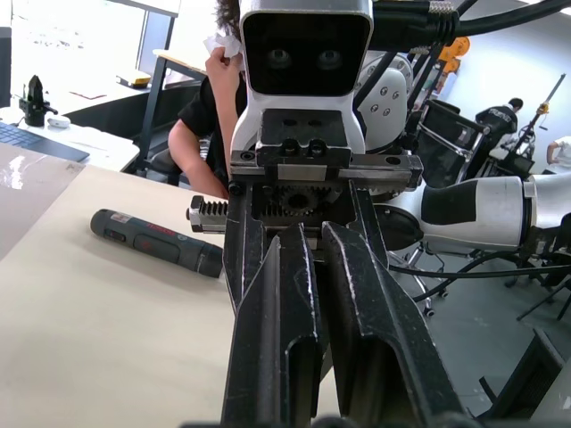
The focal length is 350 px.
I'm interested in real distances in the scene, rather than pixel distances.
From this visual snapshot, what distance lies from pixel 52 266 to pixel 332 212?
350mm

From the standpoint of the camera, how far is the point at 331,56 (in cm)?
12.2

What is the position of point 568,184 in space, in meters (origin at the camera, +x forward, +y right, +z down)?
(0.270, 0.222, -0.022)

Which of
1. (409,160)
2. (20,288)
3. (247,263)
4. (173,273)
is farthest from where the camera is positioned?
(173,273)

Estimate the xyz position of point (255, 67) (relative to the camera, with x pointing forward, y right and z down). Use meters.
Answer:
(0.128, -0.010, -0.053)

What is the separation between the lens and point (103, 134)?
3.311 ft

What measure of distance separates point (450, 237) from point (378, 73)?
0.590ft

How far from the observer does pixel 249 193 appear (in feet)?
0.437

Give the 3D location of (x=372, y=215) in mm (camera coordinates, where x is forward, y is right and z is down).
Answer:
(125, 31, 1)

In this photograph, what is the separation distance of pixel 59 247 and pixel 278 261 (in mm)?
409

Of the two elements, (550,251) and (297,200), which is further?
(550,251)

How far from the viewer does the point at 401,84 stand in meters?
0.203

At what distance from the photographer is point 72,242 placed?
0.405 m

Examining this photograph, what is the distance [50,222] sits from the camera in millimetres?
422

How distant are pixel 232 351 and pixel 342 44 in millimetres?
101

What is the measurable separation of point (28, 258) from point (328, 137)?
0.376 meters

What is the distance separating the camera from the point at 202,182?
0.884 m

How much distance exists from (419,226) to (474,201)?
0.162 ft

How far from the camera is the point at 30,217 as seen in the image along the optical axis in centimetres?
41.9

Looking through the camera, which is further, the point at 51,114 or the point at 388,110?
the point at 51,114

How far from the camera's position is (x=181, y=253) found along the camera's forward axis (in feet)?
1.393

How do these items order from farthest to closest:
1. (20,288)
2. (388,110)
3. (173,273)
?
(173,273)
(20,288)
(388,110)

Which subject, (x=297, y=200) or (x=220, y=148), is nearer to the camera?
(x=297, y=200)
